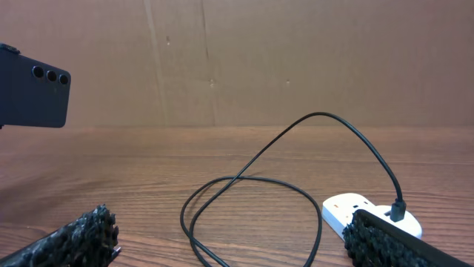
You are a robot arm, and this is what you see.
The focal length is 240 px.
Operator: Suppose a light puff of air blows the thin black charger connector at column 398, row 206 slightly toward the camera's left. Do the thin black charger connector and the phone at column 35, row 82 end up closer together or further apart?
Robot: closer together
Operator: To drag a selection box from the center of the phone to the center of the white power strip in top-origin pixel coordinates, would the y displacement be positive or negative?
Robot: positive
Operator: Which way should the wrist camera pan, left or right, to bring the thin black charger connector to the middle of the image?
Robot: right
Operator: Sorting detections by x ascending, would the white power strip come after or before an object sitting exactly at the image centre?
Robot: after
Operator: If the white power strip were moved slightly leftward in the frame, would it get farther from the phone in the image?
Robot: no
